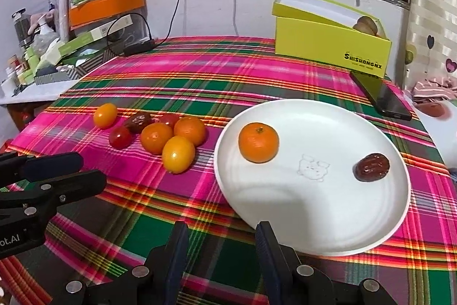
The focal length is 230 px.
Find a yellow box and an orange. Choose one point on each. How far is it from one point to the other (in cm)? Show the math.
Yellow box: pixel (314, 27), depth ≈ 38.3 cm
Orange: pixel (257, 138), depth ≈ 20.4 cm
Offset across the image ≈ 32.4 cm
Depth offset = 38.3 - 20.4 = 17.9 cm
Distance = √(offset across the image² + depth offset²) = √(32.4² + 17.9²) = 37.0 cm
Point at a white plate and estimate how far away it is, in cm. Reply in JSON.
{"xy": [320, 211], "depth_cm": 17.7}
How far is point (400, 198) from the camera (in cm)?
15.5
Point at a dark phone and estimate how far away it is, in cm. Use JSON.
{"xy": [386, 102], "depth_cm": 29.3}
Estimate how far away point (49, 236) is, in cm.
17.7
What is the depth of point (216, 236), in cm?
17.5
